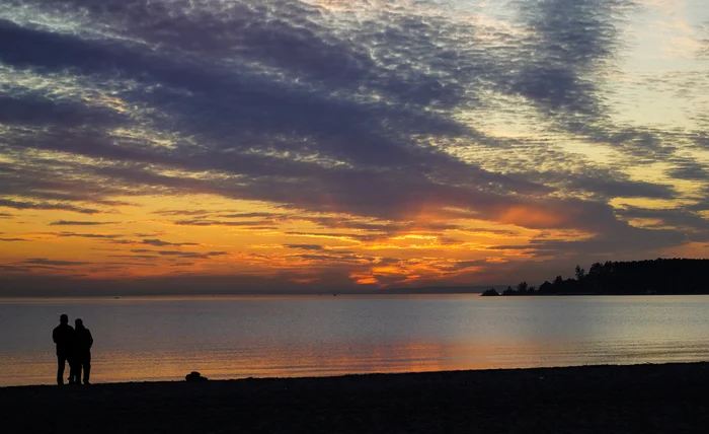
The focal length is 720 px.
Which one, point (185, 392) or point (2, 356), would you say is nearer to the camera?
point (185, 392)

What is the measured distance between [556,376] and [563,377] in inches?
19.1

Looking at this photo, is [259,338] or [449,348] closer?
[449,348]

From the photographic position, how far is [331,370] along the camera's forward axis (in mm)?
40281

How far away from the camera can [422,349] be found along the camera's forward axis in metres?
56.1

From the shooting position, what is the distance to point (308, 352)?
53.8m

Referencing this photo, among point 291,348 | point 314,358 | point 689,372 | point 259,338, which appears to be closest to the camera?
point 689,372

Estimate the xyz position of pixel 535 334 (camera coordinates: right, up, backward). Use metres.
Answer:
(18.93, -12.25, -75.19)

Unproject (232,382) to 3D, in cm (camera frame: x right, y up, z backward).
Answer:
(-400, -542, -2352)

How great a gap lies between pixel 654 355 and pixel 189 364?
3054cm

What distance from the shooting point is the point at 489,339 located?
6844 cm

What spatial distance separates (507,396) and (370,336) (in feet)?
188

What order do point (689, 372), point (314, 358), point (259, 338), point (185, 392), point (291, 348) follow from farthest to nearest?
point (259, 338), point (291, 348), point (314, 358), point (689, 372), point (185, 392)

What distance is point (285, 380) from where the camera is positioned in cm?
2416

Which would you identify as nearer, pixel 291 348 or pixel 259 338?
pixel 291 348

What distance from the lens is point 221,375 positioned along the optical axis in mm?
38094

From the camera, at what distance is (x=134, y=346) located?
6084cm

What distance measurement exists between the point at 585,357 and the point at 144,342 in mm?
39725

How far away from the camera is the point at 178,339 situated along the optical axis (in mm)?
71125

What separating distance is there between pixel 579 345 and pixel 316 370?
2758 centimetres

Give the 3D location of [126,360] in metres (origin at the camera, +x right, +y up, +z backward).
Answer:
(-15.28, -9.59, -48.03)

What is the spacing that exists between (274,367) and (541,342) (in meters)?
28.9

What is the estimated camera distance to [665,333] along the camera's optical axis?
75625 mm
